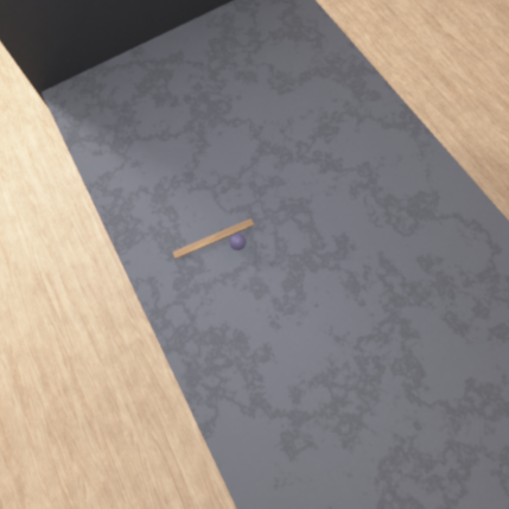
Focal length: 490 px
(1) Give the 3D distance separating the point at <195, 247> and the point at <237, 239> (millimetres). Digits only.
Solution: 111
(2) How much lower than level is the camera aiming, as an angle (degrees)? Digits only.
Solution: 70
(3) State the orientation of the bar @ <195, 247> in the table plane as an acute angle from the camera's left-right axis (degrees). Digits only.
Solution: 24
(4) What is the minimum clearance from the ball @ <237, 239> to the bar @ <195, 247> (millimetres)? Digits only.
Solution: 13
